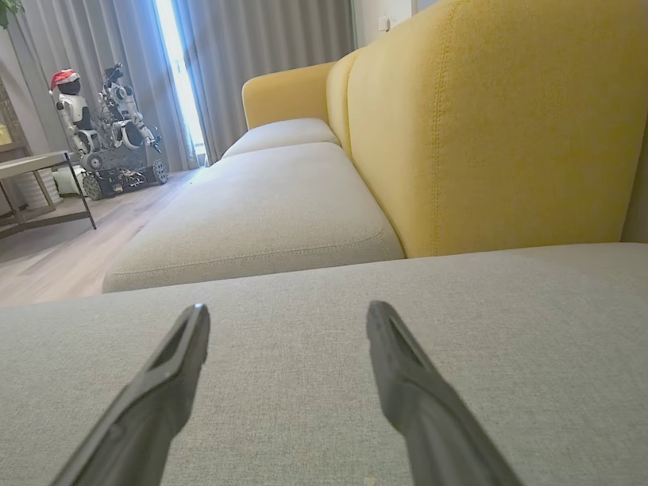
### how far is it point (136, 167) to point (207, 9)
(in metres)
1.47 m

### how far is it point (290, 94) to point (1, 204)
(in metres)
2.22 m

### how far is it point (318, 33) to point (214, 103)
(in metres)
1.08 m

